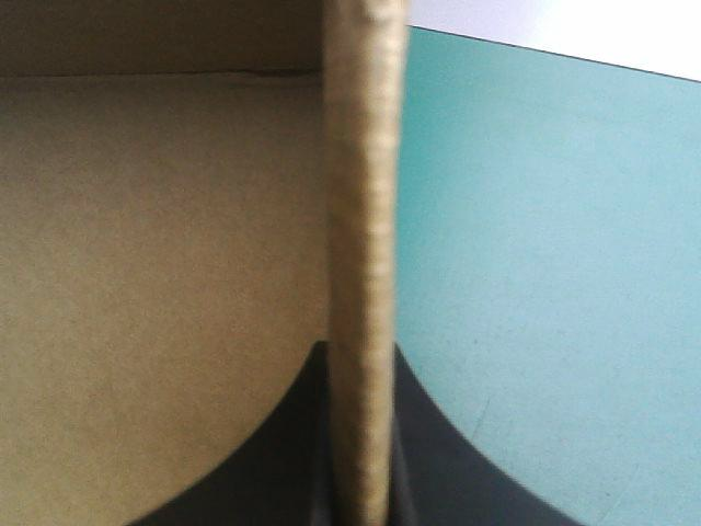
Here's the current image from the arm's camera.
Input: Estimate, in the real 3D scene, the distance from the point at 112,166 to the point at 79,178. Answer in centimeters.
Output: About 1.4 centimeters.
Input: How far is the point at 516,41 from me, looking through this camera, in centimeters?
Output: About 46.3 centimeters.
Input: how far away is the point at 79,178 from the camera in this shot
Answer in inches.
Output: Roughly 7.9 inches.
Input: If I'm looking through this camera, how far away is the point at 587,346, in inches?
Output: Somewhere near 13.9 inches.
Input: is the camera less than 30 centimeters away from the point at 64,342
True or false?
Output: true
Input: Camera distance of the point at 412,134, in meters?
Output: 0.440 meters from the camera.
